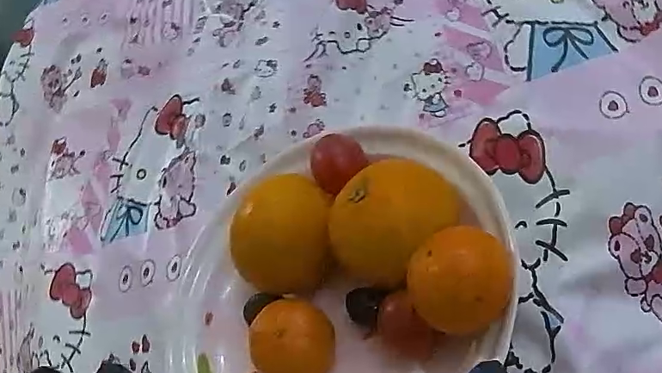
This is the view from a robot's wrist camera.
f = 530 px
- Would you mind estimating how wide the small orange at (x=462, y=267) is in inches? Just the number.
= 1.6
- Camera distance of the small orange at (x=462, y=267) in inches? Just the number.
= 7.6
